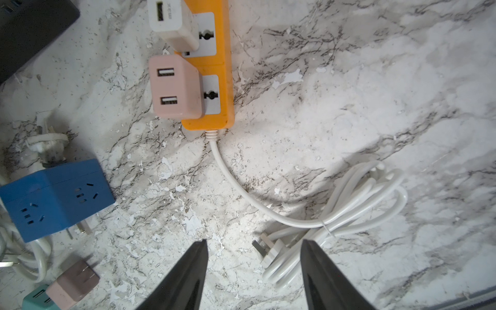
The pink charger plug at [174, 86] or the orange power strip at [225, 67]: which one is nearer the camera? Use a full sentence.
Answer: When the pink charger plug at [174, 86] and the orange power strip at [225, 67] are compared by distance to the camera, the closer is the pink charger plug.
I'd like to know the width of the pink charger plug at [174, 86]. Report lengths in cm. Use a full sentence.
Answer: Edge to edge, the pink charger plug at [174, 86] spans 4.1 centimetres.
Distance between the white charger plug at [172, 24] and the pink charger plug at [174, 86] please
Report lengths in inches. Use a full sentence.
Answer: distance from the white charger plug at [172, 24] to the pink charger plug at [174, 86] is roughly 1.7 inches
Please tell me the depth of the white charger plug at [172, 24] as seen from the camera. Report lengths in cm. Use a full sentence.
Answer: The camera is separated from the white charger plug at [172, 24] by 12.7 centimetres.
